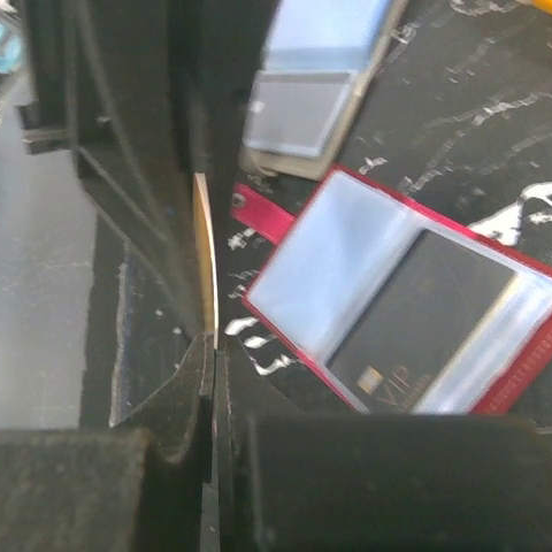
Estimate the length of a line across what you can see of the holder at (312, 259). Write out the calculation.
Physical span: about 10.4 cm
Edges: (345, 400), (436, 213)
Apparent span = sqrt((436 - 345)^2 + (400 - 213)^2) = 208 px
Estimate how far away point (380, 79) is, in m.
0.307
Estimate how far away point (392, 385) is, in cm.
22.5
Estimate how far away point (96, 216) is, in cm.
51.0
